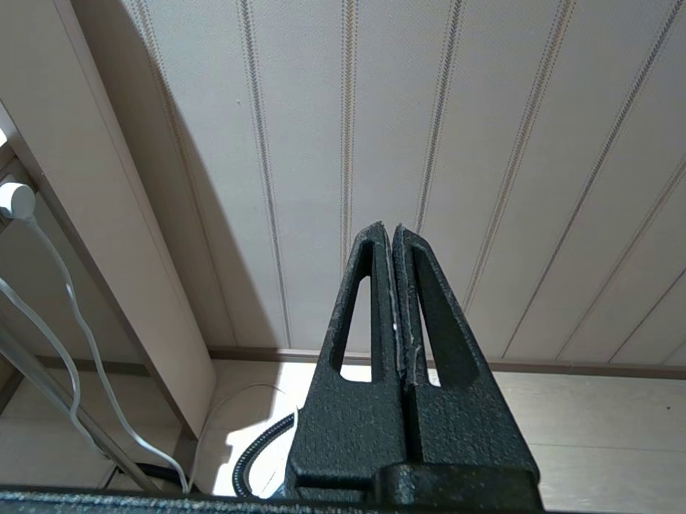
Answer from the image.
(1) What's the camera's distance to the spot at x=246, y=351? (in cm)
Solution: Approximately 103 cm
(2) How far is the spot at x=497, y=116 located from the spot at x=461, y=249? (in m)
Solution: Approximately 0.24 m
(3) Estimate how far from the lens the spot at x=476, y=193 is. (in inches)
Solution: Approximately 27 in
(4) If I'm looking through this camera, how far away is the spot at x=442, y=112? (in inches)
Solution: Approximately 23 in
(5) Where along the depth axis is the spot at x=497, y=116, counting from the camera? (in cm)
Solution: Approximately 59 cm
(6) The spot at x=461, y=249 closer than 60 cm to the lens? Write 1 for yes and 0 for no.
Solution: 0
